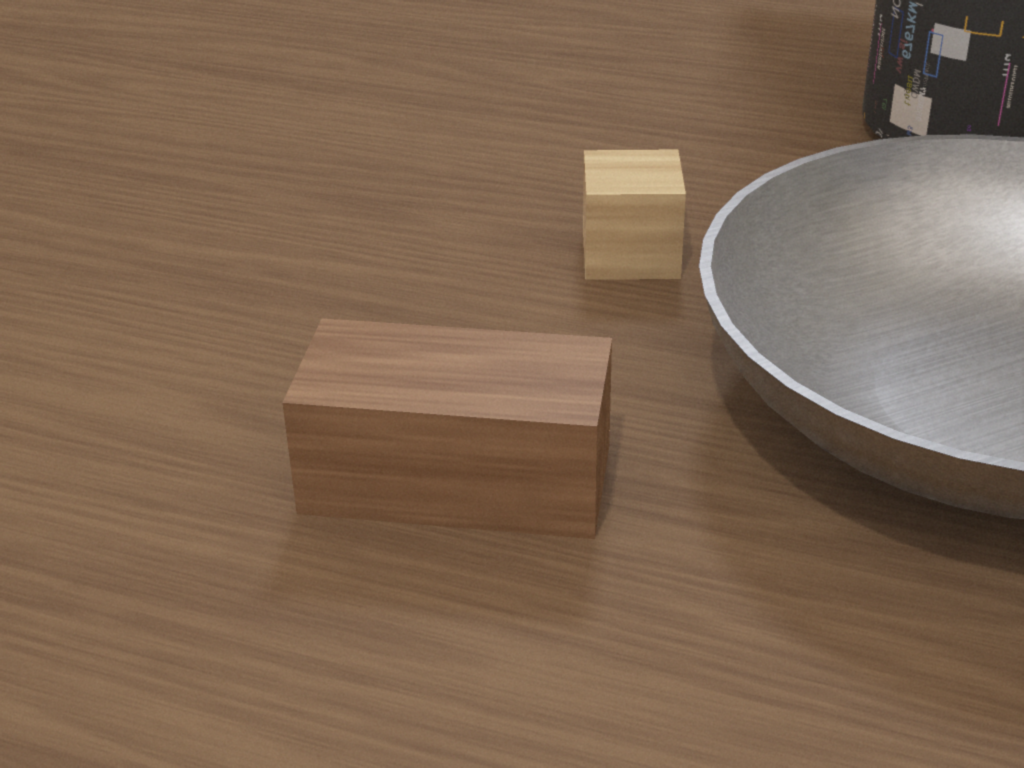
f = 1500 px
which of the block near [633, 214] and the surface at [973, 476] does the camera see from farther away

The block near [633, 214].

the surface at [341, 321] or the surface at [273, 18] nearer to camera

The surface at [341, 321].

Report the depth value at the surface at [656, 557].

~371mm.

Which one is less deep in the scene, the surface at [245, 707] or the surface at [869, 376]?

The surface at [245, 707].

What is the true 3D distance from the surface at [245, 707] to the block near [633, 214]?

~206mm.

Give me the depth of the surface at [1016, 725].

~325mm.

